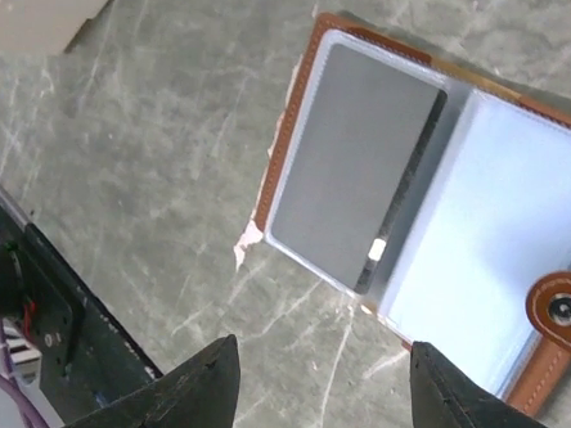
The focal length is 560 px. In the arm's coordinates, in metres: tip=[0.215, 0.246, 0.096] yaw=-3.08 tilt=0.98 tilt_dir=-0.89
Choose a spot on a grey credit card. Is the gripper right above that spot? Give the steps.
Grey credit card: at (376, 104)
Spot straight below the gripper: (459, 313)
Gap right in the picture ≈ -0.032 m
Gap up in the picture ≈ 0.077 m
Picture right, in the arm's axes = (cos(yaw), sin(yaw)) = (cos(-3.08), sin(-3.08)) = (-0.998, -0.062)
Picture up, in the arm's axes = (-sin(yaw), cos(yaw)) = (0.062, -0.998)
Move = gap right · picture right + gap up · picture up = -0.032 · (-0.998, -0.062) + 0.077 · (0.062, -0.998) = (0.037, -0.075) m
New position = tip + move = (0.215, 0.246) + (0.037, -0.075) = (0.252, 0.171) m
Distance to move = √(0.037² + (-0.075)²) = 0.084 m
Lined up (within 0.02 m)? 0.084 ≥ 0.02, so no
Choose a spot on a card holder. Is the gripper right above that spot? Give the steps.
Card holder: at (463, 206)
Spot straight below the gripper: (459, 313)
Gap right in the picture ≈ 0.001 m
Gap up in the picture ≈ 0.039 m
Picture right, in the arm's axes = (cos(yaw), sin(yaw)) = (cos(-3.08), sin(-3.08)) = (-0.998, -0.062)
Picture up, in the arm's axes = (-sin(yaw), cos(yaw)) = (0.062, -0.998)
Move = gap right · picture right + gap up · picture up = 0.001 · (-0.998, -0.062) + 0.039 · (0.062, -0.998) = (0.001, -0.039) m
New position = tip + move = (0.215, 0.246) + (0.001, -0.039) = (0.216, 0.207) m
Distance to move = √(0.001² + (-0.039)²) = 0.039 m
Lined up (within 0.02 m)? 0.039 ≥ 0.02, so no
